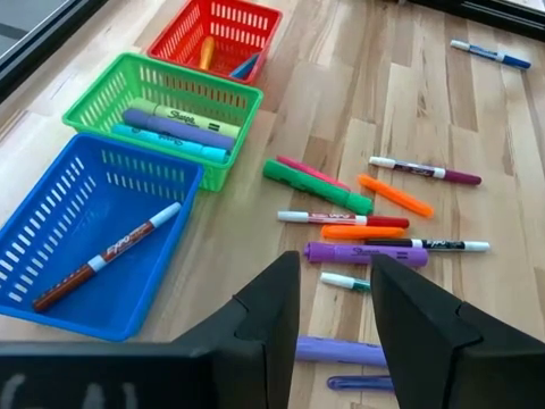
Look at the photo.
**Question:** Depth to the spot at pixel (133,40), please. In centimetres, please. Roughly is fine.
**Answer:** 50 centimetres

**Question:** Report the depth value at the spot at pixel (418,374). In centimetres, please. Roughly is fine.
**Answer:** 7 centimetres

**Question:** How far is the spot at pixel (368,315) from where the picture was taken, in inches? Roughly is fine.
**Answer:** 13 inches

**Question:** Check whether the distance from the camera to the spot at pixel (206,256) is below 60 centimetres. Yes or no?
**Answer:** Yes

